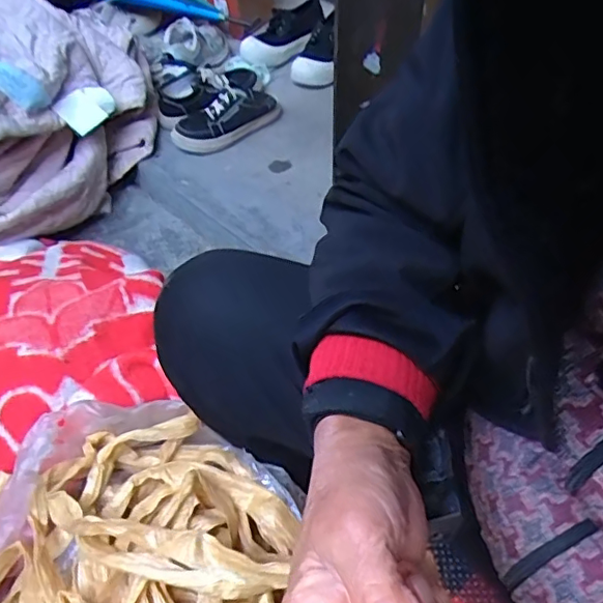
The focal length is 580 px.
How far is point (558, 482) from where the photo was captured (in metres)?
0.344

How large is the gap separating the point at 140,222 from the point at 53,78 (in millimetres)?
305

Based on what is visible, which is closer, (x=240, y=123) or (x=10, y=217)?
(x=10, y=217)

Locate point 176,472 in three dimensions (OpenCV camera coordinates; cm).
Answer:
(-11.9, 16.3, 54.9)

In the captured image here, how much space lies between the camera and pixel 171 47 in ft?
4.315

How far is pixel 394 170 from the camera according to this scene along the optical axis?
1.133 ft

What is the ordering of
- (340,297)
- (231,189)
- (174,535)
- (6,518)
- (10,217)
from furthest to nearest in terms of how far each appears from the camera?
(231,189) > (10,217) > (6,518) > (174,535) > (340,297)

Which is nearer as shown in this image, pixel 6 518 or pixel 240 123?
pixel 6 518

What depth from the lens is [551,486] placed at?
0.343 meters

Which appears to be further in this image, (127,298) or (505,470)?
(127,298)

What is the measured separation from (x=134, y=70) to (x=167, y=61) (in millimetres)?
149

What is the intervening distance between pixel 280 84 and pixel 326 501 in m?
1.281

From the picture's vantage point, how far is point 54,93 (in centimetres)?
105.9

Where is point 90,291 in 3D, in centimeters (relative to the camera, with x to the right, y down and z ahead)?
(-28.3, -1.3, 77.2)

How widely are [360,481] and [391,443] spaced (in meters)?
0.047

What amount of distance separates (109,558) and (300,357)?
0.283 meters

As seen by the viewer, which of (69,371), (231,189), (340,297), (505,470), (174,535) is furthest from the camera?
(231,189)

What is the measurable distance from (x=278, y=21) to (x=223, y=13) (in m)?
0.173

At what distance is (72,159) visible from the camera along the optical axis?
3.514 feet

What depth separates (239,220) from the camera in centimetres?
109.2

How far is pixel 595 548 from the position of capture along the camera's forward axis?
32.2cm

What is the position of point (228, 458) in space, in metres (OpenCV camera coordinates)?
(-0.070, 0.151, 0.553)

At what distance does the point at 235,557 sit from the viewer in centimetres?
45.2
